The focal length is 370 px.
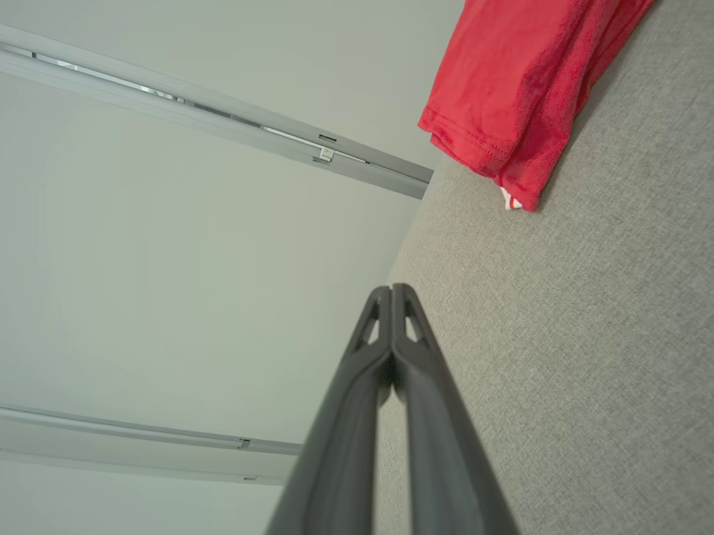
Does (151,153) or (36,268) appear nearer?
(151,153)

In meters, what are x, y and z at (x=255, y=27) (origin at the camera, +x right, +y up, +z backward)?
(-0.161, 0.382, -0.583)

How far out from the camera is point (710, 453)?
0.11 metres

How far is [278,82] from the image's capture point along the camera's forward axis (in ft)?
2.04

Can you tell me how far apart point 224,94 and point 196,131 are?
8.1 cm

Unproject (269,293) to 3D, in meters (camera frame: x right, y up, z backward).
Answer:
(-0.189, -0.056, -0.815)

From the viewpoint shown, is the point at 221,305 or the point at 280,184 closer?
the point at 280,184

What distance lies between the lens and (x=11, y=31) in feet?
1.77

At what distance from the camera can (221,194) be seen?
70.2 cm

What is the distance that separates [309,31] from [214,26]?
14.8cm

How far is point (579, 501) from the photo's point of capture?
15.2cm

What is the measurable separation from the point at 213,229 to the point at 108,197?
0.18 meters

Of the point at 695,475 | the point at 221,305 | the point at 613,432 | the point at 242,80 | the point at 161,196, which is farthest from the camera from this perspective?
the point at 221,305

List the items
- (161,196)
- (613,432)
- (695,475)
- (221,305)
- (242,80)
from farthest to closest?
(221,305), (161,196), (242,80), (613,432), (695,475)

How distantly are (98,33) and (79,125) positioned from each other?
0.497 feet

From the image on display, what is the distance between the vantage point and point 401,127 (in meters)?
0.68

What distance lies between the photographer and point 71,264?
0.73 meters

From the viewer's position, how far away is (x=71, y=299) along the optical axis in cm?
76.5

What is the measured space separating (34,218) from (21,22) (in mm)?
321

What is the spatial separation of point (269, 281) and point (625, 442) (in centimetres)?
72.5

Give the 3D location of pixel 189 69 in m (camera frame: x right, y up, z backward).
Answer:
(-0.270, 0.321, -0.599)

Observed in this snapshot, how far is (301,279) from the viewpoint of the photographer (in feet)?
2.66
